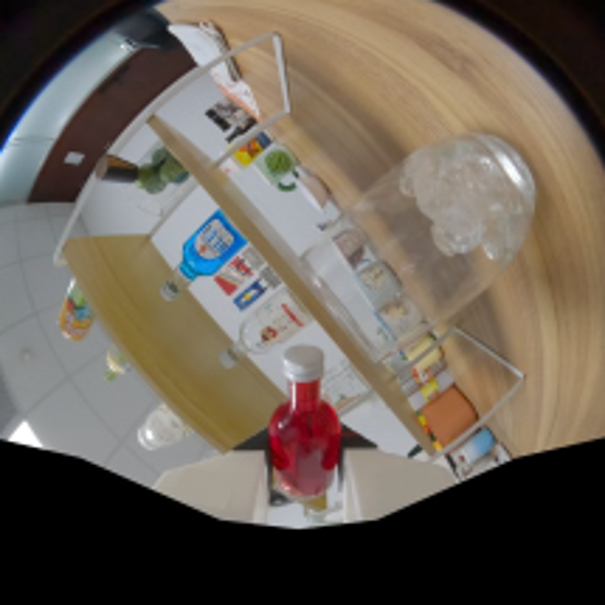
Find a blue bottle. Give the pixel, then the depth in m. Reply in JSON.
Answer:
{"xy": [209, 246], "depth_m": 0.180}

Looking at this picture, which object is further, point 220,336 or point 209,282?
point 209,282

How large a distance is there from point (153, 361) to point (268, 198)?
1902mm

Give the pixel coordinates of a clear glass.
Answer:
[448,237]

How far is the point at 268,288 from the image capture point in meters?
2.050

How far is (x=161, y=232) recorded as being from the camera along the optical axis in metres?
1.942

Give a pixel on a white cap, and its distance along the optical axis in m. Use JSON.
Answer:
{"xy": [305, 364], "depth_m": 0.090}

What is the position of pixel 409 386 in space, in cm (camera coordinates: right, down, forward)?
(32.5, 25.4, 66.5)

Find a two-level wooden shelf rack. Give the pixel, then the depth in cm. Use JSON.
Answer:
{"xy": [195, 167], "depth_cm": 15.2}

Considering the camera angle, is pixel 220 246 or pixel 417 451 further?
pixel 417 451

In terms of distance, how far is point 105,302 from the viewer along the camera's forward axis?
196mm

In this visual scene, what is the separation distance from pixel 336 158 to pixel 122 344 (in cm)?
38.5

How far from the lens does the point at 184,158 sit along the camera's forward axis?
14.9 cm

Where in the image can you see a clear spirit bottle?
(274, 327)

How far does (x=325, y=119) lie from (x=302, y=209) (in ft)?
5.653

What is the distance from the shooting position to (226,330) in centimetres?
215.1

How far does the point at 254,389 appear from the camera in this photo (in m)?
0.343

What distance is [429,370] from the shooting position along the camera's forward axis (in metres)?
0.639

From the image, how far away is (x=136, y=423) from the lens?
1367 millimetres

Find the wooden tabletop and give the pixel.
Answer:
(350,77)

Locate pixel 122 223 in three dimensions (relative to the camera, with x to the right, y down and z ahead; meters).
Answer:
(-1.834, -0.824, 1.913)

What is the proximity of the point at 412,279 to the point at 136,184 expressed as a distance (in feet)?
0.702

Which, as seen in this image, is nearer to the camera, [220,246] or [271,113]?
[220,246]
